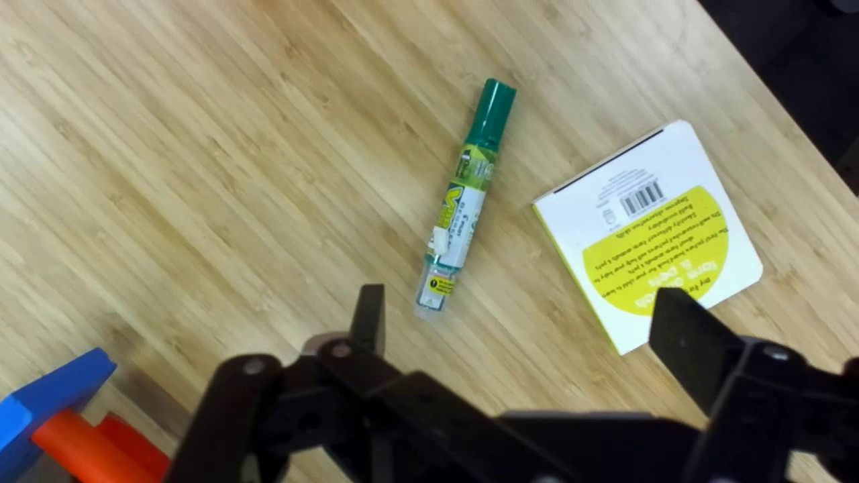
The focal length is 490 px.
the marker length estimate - 12.7 cm
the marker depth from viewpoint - 26.0 cm
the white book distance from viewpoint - 26.5 cm
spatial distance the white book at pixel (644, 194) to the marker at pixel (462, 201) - 9.9 cm
